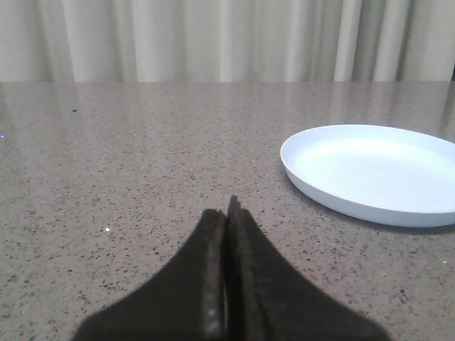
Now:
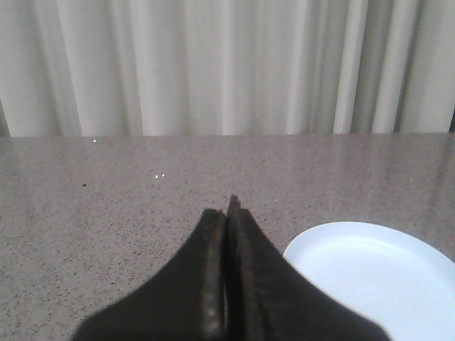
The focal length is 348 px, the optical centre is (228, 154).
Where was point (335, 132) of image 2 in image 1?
[335, 80]
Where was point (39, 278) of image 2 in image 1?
[20, 170]
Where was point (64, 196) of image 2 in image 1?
[52, 119]
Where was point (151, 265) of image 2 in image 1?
[142, 162]
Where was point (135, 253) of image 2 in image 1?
[126, 154]
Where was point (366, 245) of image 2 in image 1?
[371, 149]
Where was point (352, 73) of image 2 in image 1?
[353, 16]
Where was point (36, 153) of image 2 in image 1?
[26, 93]
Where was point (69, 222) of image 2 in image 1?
[56, 135]
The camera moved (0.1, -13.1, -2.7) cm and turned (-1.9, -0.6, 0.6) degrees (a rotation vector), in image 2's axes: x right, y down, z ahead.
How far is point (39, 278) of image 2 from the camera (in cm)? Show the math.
Same point in image 1: (20, 170)
Lens distortion: small
Without the rotation = (20, 170) rotated by (1.9, 0.6, -0.6) degrees = (25, 161)
Parallax in y = 161 - 278 = -117 px
Pixels from centre = 161 - 154 = 7 px
Depth = (focal length * move down - pixels from centre * move ahead) / parallax = (348 * (-13.1) - 7 * (-2.7)) / (-117) = (-4558.8 - (-18.9)) / (-117) = -4539.9 / (-117) = 38.8 cm
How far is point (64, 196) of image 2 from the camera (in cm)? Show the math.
Same point in image 1: (52, 119)
Lens distortion: small
Without the rotation = (52, 119) rotated by (1.9, 0.6, -0.6) degrees = (55, 109)
Parallax in y = 109 - 196 = -87 px
Pixels from centre = 109 - 154 = -45 px
Depth = (focal length * move down - pixels from centre * move ahead) / parallax = (348 * (-13.1) - (-45) * (-2.7)) / (-87) = (-4558.8 - 121.5) / (-87) = -4680.3 / (-87) = 53.8 cm
